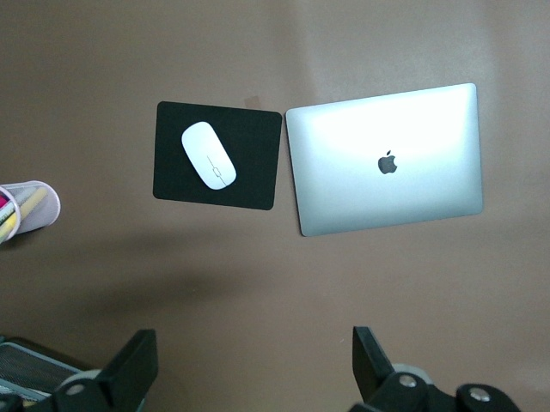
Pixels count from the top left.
Compute the displacement from the fingertips to the silver-grey laptop @ (387, 162) in the end-effector frame. Answer in a sentence.
The fingertips need to go 18.7cm to the right, 10.5cm up and 38.5cm forward.
